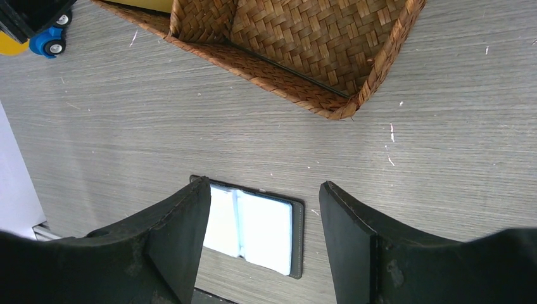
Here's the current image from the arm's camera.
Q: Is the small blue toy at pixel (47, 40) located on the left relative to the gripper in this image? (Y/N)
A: Y
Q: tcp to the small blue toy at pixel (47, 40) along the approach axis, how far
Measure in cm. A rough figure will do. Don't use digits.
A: twenty-seven centimetres
